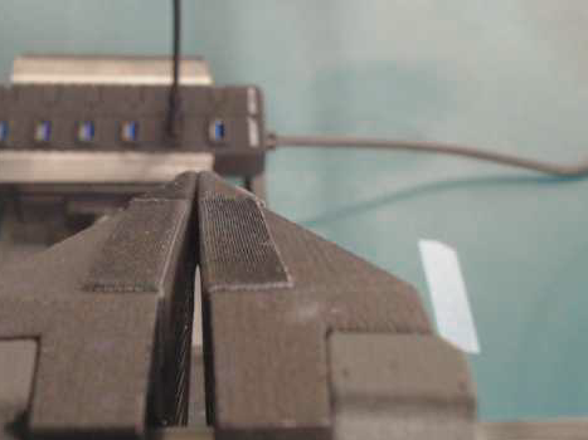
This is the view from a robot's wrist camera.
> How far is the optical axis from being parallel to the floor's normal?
34°
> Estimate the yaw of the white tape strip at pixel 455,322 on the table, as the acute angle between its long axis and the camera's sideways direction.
83°
